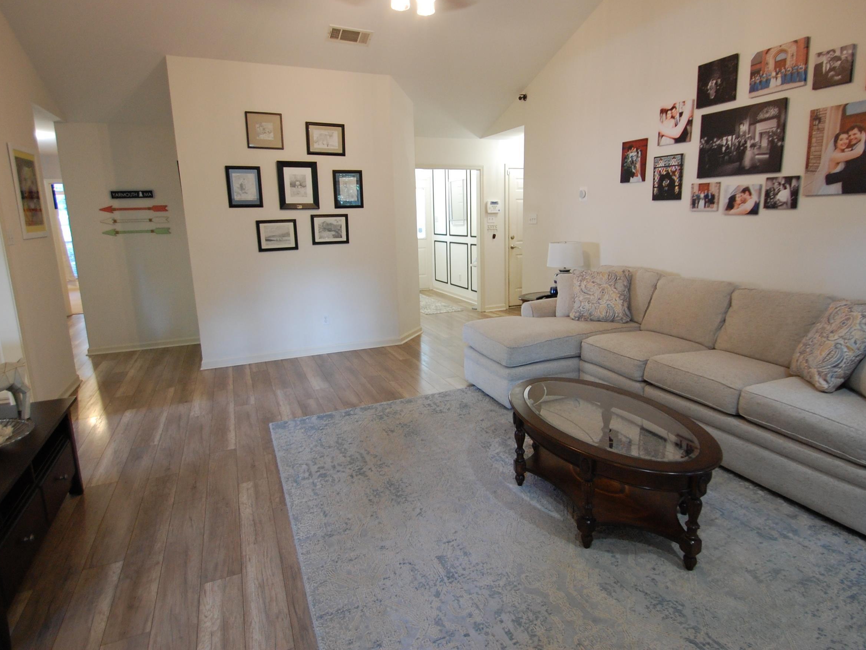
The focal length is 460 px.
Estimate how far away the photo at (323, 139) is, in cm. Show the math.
Opposite edges: (306, 138), (345, 138)
Real size ≈ 38.4 cm
Apparent size = 345 − 306 = 39 px
Depth = focal length × real size / apparent size = 460 × 38.4 / 39 = 452.9 cm
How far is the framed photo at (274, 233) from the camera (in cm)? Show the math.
Opposite edges: (257, 235), (297, 235)
Real size ≈ 39.2 cm
Apparent size = 297 − 257 = 40 px
Depth = focal length × real size / apparent size = 460 × 39.2 / 40 = 450.8 cm
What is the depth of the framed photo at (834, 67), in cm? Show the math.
Opposite edges: (855, 44), (812, 89)
Real size ≈ 36.7 cm
Apparent size = √((855 − 812)² + (89 − 44)²) = 62 px
Depth = focal length × real size / apparent size = 460 × 36.7 / 62 = 272.3 cm
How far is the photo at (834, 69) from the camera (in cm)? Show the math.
Opposite edges: (855, 44), (812, 89)
Real size ≈ 36.7 cm
Apparent size = √((855 − 812)² + (89 − 44)²) = 62 px
Depth = focal length × real size / apparent size = 460 × 36.7 / 62 = 272.3 cm
